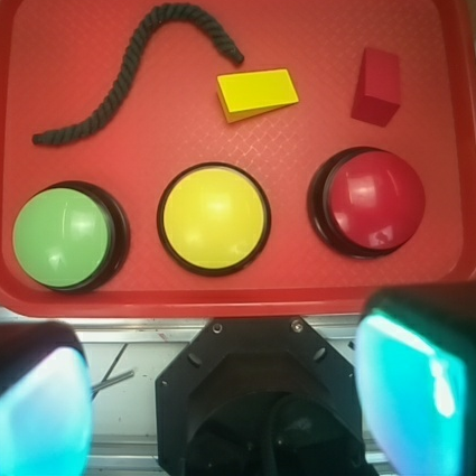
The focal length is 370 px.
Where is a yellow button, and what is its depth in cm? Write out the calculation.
Pixel: (214, 217)
Edge pixels: (174, 180), (252, 257)
Size in pixels = √((252 - 174)² + (257 - 180)²) = 110 px
Actual size ≈ 7.9 cm
Depth = focal length × actual size / size in pixels = 370 × 7.9 / 110 = 26.6 cm
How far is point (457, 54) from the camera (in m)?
0.302
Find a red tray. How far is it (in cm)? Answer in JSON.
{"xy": [445, 162], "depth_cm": 30.1}
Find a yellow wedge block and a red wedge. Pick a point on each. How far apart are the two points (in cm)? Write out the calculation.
Yellow wedge block: pixel (258, 93), depth ≈ 28.6 cm
Red wedge: pixel (378, 86), depth ≈ 28.3 cm
Offset in the image plane ≈ 9.3 cm
Depth offset = 28.6 - 28.3 = 0.3 cm
Total distance = √(offset in the image plane² + depth offset²) = √(9.3² + 0.3²) = 9.3 cm
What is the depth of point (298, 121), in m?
0.300
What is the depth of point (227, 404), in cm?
21.1
